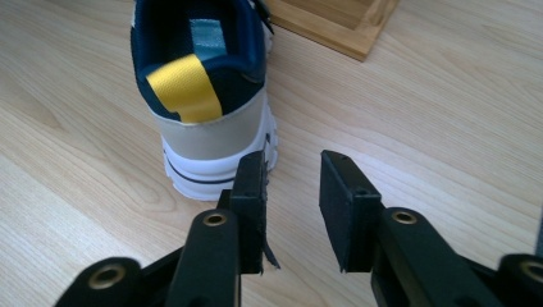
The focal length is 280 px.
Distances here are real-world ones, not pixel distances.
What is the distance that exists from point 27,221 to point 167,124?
0.14 metres

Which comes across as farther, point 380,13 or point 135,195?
point 380,13

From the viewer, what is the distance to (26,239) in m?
0.18

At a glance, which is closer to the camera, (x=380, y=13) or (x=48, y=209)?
(x=48, y=209)

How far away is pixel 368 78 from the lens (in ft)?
0.78

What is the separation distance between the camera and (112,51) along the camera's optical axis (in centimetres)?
25.0

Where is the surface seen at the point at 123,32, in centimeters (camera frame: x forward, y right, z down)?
(25.9, -13.8, -11.3)

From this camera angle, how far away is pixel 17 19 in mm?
264

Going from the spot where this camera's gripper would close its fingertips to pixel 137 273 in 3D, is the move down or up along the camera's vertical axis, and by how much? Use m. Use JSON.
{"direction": "down", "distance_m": 0.018}

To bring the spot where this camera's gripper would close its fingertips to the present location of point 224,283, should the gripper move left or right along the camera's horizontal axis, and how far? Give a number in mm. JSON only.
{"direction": "left", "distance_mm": 17}

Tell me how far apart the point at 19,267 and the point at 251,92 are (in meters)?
0.18

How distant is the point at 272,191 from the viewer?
198 millimetres

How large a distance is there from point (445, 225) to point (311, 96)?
13.5 centimetres

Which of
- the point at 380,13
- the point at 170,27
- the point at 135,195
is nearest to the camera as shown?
the point at 170,27

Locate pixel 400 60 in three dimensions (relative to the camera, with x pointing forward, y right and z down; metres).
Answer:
(0.247, 0.115, -0.083)

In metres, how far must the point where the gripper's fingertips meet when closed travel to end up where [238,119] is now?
0.05

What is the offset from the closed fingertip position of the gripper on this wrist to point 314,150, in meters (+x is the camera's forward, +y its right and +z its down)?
(0.099, 0.024, -0.009)

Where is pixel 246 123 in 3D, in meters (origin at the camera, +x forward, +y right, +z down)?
(0.155, -0.014, -0.017)

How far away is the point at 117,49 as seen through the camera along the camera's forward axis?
25.1 centimetres

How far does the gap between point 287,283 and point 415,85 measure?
0.624 ft

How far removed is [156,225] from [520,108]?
0.30m

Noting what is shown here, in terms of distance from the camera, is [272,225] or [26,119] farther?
[26,119]

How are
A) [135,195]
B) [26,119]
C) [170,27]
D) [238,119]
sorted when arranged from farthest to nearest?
[26,119] > [135,195] > [170,27] > [238,119]

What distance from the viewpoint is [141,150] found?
0.21 meters

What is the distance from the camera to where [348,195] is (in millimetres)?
75

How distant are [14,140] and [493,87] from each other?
0.39 m

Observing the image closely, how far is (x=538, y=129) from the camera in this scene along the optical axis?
21.9 cm
